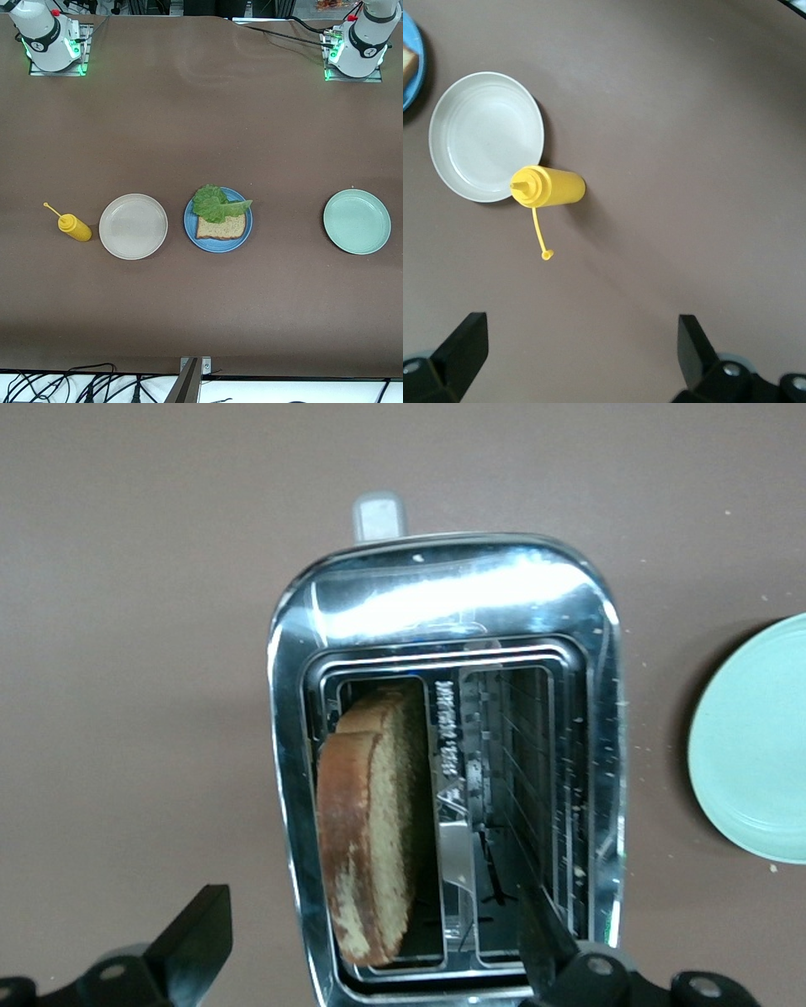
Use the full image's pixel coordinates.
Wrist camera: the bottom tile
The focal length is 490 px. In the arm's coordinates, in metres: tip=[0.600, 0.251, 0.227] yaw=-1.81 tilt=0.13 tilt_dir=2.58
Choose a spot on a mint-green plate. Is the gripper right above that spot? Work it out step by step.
Mint-green plate: pixel (755, 743)
Where the gripper would land: (380, 869)
Offset right in the image: about 0.276 m
Offset up in the image: about -0.014 m (measured parallel to the ground, though from here the point appears above the landing spot)
Image right, in the arm's axes = (cos(yaw), sin(yaw)) = (cos(-1.81), sin(-1.81)) = (-0.237, -0.972)
Image up, in the arm's axes = (-sin(yaw), cos(yaw)) = (0.972, -0.237)
Move = offset right * image right + offset up * image up = 0.276 * (-0.237, -0.972) + (-0.014) * (0.972, -0.237) = (-0.079, -0.265) m
Target = tip + move = (0.600, 0.251) + (-0.079, -0.265) = (0.521, -0.014) m
Distance to move = sqrt((-0.079)^2 + (-0.265)^2) = 0.277 m
Lined up (within 0.02 m)? 0.277 >= 0.02, so no
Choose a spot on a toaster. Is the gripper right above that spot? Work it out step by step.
Toaster: pixel (442, 605)
Where the gripper would land: (380, 869)
Offset right in the image: about 0.024 m
Offset up in the image: about 0.095 m
Image right, in the arm's axes = (cos(yaw), sin(yaw)) = (cos(-1.81), sin(-1.81)) = (-0.237, -0.972)
Image up, in the arm's axes = (-sin(yaw), cos(yaw)) = (0.972, -0.237)
Move = offset right * image right + offset up * image up = 0.024 * (-0.237, -0.972) + 0.095 * (0.972, -0.237) = (0.087, -0.046) m
Target = tip + move = (0.600, 0.251) + (0.087, -0.046) = (0.687, 0.205) m
Distance to move = sqrt(0.087^2 + (-0.046)^2) = 0.098 m
Lined up (within 0.02 m)? 0.098 >= 0.02, so no
